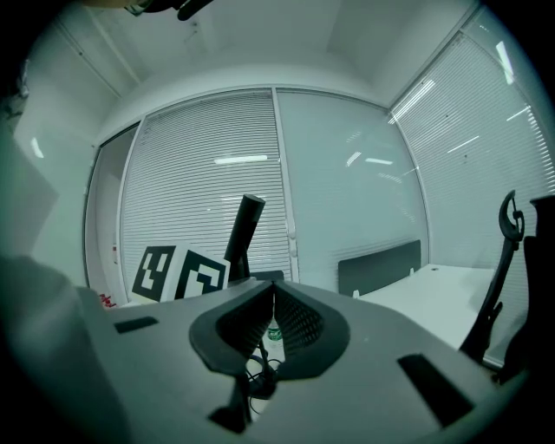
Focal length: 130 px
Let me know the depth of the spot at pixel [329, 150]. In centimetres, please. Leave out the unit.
76.8

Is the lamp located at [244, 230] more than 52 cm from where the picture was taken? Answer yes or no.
No.

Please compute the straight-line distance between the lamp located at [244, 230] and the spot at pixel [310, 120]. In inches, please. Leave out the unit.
38.3

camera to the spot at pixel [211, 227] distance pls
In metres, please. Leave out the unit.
0.678

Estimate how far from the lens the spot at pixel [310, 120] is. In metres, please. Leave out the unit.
0.795

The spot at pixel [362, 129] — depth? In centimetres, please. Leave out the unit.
81.3

